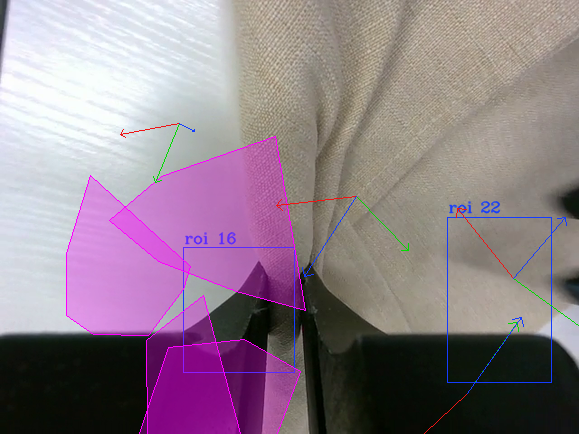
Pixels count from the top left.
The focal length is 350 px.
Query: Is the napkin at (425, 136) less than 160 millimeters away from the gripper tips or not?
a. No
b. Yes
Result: b
